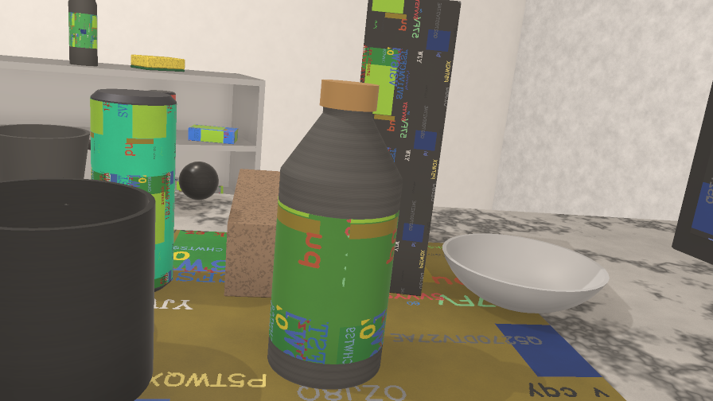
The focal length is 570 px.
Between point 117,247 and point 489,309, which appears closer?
point 117,247

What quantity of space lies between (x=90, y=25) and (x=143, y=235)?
1230 millimetres

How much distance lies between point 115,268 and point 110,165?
13.2 centimetres

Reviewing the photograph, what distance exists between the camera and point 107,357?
0.255 m

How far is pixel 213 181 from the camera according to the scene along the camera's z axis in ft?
2.040

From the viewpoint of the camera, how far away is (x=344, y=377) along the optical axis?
0.992ft

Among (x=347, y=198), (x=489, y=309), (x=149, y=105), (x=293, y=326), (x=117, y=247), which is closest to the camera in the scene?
(x=117, y=247)

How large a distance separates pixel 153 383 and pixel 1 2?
8.039 ft

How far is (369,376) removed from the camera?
31.4 cm

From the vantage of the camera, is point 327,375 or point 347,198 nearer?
point 347,198

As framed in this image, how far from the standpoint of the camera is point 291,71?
2812 mm

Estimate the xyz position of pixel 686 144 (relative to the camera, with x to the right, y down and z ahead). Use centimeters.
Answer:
(146.4, -24.9, 253.1)

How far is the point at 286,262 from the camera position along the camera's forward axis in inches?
11.62

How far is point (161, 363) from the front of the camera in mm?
310

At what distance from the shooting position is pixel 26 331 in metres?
0.233

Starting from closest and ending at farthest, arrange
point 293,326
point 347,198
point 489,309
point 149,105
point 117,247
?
point 117,247 → point 347,198 → point 293,326 → point 149,105 → point 489,309

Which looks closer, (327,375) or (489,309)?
(327,375)

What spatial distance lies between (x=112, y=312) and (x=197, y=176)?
37.2 cm

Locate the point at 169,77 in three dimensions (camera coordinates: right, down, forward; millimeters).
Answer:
(-445, -292, 1354)

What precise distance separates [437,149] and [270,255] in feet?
0.458

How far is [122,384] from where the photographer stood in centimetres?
26.6

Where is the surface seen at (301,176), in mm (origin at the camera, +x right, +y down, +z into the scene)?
(-27, -12, 281)

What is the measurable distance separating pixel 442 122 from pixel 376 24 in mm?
81
